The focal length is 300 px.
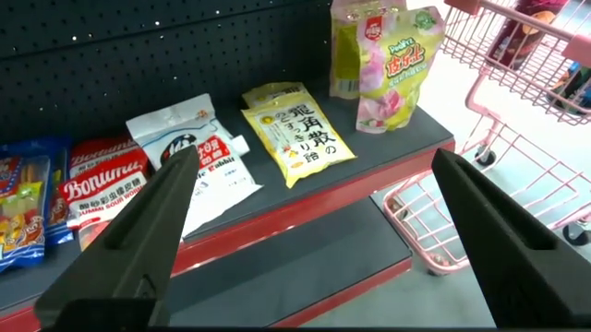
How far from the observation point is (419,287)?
88.9 cm

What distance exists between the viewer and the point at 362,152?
1.750 feet

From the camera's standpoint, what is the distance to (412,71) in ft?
1.680

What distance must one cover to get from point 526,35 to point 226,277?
80.3 cm

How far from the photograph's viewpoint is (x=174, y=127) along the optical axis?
49.6 centimetres

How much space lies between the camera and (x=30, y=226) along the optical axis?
15.63 inches

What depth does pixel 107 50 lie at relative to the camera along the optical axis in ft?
1.533

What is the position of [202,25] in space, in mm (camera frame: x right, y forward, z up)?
(-157, 505, 249)

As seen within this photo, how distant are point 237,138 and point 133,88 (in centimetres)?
21.0

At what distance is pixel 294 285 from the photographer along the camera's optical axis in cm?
76.6

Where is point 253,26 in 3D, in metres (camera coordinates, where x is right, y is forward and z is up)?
(-0.077, 0.544, 0.266)

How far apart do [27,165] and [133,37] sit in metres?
0.258

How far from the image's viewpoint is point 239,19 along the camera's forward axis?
1.724 feet

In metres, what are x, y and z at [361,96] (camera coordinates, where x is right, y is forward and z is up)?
(0.115, 0.529, 0.134)

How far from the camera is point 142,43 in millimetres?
483

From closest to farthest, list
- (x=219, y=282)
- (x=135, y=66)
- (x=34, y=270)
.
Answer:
1. (x=34, y=270)
2. (x=135, y=66)
3. (x=219, y=282)

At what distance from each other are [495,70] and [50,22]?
0.714m

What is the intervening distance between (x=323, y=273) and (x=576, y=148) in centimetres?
136.9

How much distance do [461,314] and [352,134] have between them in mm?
656

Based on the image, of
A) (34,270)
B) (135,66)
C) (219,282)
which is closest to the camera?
(34,270)

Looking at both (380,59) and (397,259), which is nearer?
(380,59)

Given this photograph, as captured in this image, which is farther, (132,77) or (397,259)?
(397,259)
